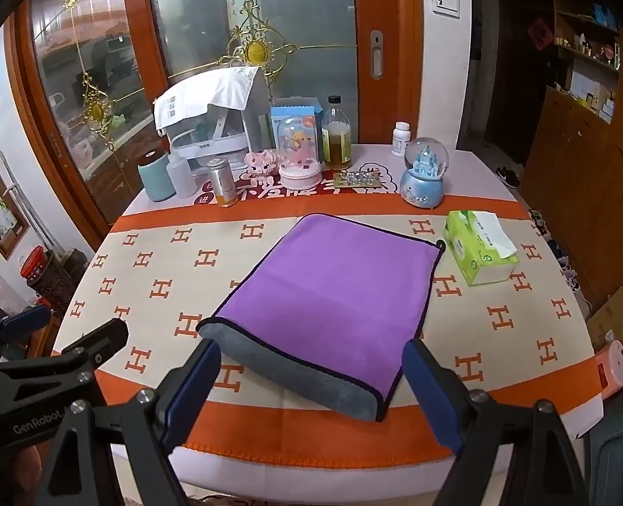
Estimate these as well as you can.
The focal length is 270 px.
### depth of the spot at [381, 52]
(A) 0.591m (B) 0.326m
(A)

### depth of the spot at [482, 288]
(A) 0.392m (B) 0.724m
(A)

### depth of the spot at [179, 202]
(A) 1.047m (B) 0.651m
(B)

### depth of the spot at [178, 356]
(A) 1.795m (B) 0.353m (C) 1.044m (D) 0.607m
(B)

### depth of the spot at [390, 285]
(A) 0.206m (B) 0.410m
(B)

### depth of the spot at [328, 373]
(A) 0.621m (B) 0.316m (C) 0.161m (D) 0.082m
(B)

